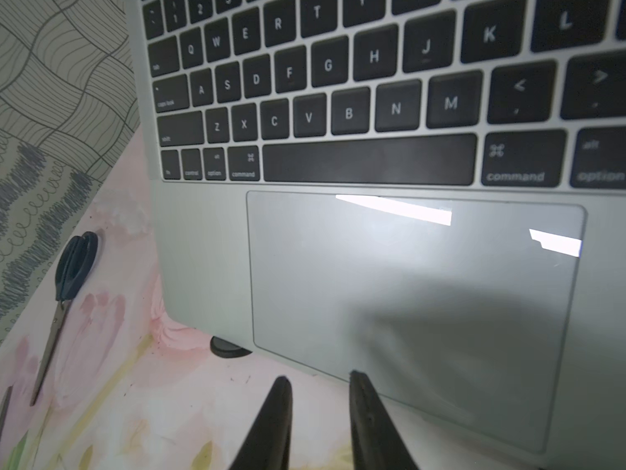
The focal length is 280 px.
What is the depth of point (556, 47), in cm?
8.3
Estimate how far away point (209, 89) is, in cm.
14.9
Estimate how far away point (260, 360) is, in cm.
17.7
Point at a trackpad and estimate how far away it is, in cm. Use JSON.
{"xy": [414, 292], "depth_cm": 11.5}
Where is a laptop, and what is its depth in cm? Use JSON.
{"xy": [433, 167], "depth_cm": 10.4}
